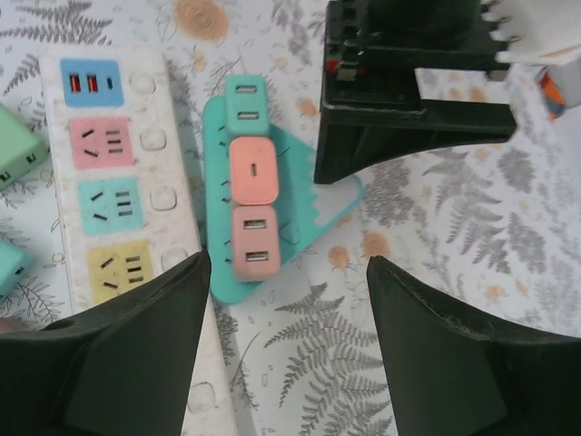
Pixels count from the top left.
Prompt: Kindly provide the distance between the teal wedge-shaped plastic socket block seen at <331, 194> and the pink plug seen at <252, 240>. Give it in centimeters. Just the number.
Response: 8.4

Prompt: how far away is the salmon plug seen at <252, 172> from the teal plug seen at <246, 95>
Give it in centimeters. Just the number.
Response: 5.0

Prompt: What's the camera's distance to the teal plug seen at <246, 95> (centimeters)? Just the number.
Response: 22.1

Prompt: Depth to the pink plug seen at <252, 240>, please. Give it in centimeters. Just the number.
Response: 20.4

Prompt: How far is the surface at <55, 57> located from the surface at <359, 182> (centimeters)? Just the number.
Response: 22.2

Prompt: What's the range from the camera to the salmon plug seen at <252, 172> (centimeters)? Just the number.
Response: 21.1

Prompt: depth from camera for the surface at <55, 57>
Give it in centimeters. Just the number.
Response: 22.8

